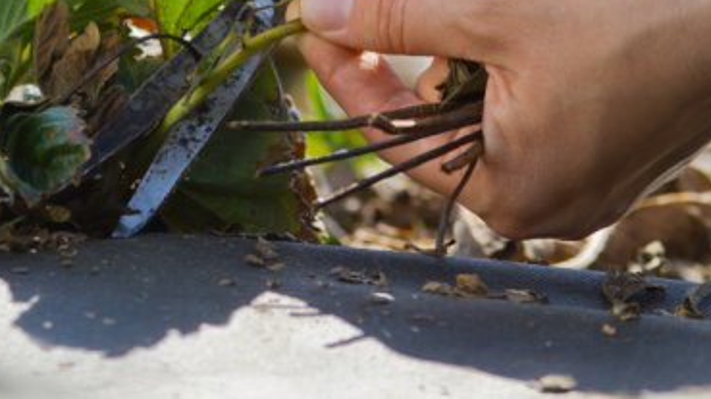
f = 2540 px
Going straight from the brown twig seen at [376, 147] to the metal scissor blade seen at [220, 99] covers 0.051 m.
